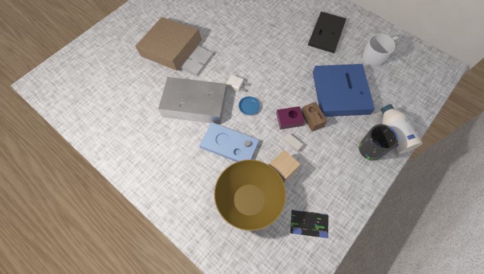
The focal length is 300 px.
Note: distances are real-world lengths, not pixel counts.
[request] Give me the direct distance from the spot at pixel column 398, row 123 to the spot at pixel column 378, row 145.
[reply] 0.074 m
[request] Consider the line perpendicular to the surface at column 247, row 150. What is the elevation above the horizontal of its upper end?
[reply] 90 deg
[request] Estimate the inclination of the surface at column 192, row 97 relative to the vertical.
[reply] 90 deg
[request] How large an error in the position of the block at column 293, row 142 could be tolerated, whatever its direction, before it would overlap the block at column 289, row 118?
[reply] 0.018 m
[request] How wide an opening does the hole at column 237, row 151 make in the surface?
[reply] 0.019 m
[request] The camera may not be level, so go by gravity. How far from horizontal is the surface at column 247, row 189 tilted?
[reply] 0 deg
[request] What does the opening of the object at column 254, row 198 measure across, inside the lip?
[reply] 0.153 m
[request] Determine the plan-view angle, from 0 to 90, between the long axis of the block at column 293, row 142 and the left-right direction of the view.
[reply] 42 deg
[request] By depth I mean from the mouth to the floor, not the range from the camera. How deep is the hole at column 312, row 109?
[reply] 0.007 m
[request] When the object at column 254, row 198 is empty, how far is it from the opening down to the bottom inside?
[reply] 0.062 m
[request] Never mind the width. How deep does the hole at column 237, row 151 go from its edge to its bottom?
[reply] 0.008 m
